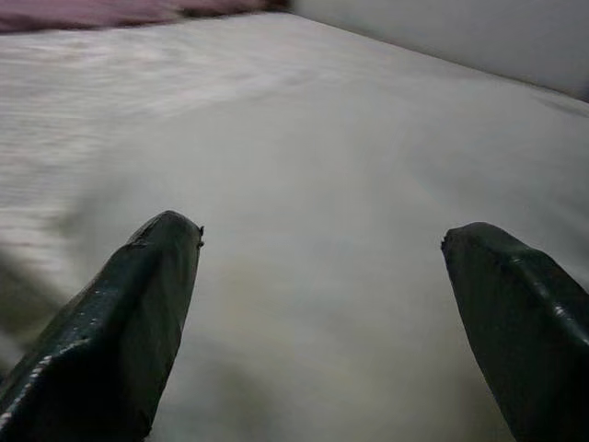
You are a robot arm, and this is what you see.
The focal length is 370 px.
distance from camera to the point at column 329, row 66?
860 mm.
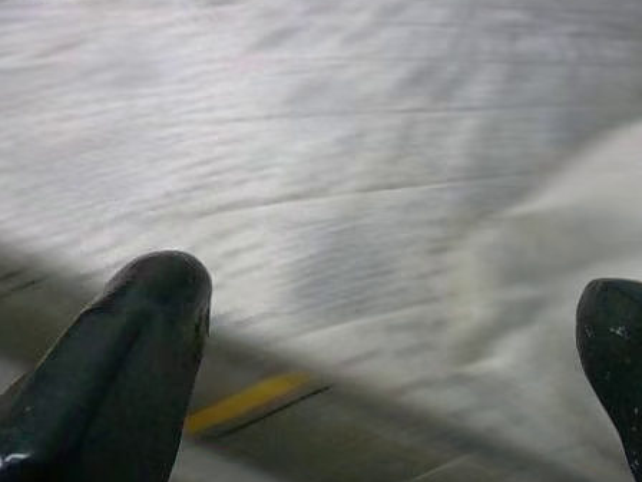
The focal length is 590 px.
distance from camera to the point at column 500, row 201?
372 mm.
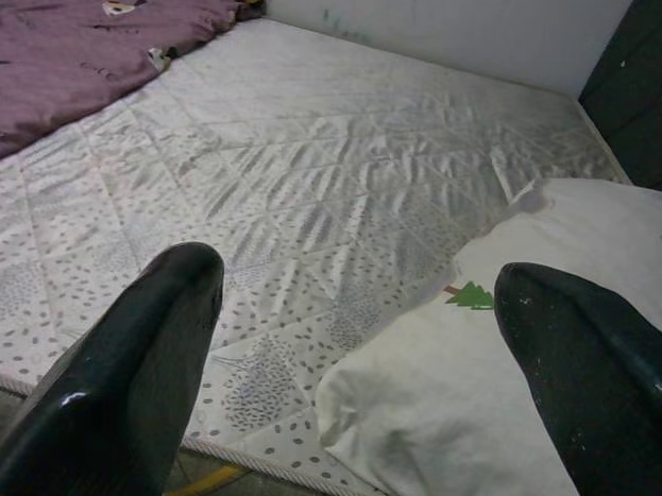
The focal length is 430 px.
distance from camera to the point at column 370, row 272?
596 mm.
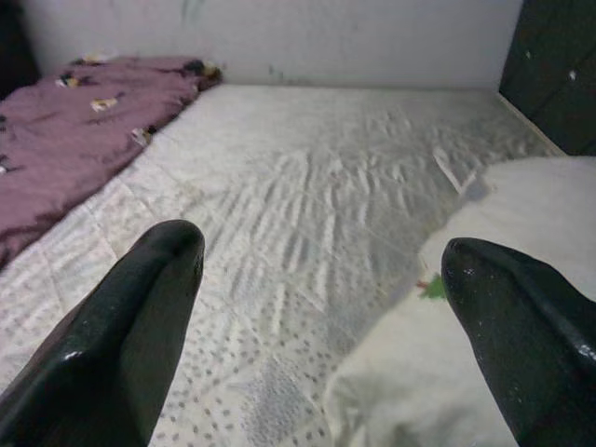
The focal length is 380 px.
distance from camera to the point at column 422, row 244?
665 mm.
